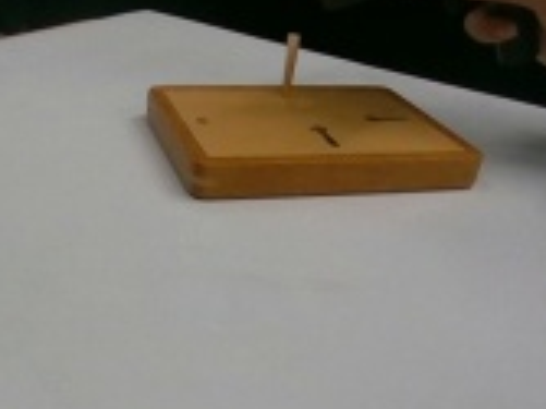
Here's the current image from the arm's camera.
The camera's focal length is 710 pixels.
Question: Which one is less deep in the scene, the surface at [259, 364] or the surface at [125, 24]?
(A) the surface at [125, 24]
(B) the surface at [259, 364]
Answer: (B) the surface at [259, 364]

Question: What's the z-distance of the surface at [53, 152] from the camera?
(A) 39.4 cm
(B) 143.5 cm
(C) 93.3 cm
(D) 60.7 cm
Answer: (A) 39.4 cm

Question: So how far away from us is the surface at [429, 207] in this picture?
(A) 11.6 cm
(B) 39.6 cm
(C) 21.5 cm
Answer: (B) 39.6 cm

